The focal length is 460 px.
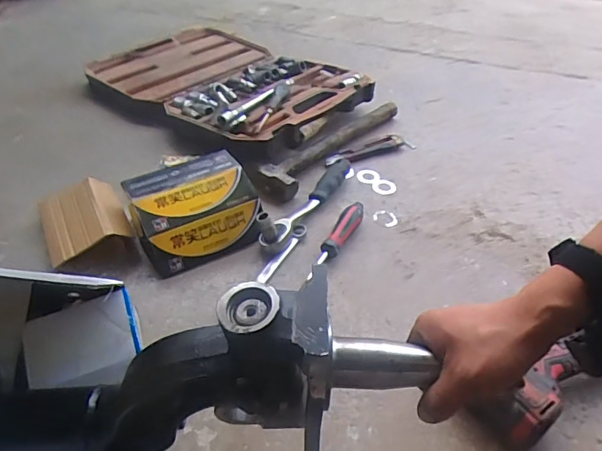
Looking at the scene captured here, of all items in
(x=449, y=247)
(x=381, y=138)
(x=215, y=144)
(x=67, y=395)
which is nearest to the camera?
(x=67, y=395)

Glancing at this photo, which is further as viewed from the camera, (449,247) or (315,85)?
(315,85)

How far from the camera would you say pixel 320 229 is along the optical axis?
0.721m

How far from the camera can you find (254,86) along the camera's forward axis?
0.969 metres

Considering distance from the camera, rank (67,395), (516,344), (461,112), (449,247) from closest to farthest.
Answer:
(516,344) < (67,395) < (449,247) < (461,112)

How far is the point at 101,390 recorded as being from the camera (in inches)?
16.60

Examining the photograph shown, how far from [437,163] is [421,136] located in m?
0.092

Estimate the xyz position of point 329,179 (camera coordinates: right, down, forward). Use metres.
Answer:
(0.048, -0.078, 0.772)

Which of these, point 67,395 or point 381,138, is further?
point 381,138

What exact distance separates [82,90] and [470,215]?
846 mm

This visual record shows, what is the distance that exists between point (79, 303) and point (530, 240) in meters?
0.645

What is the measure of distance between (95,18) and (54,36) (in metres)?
0.157

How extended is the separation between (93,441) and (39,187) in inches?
21.28

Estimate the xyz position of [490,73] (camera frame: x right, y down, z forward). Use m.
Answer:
(0.489, -0.393, 1.186)

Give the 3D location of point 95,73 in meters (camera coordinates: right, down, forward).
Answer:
(-0.454, -0.336, 1.015)

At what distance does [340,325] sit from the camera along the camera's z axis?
1.942ft

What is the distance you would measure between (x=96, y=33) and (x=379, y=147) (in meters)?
0.992

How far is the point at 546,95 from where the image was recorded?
1117 mm

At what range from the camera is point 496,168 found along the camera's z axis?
0.860m

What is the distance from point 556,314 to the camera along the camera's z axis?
1.071ft

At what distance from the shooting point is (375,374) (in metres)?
0.359

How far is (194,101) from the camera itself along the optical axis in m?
0.906

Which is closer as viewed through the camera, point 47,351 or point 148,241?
point 47,351
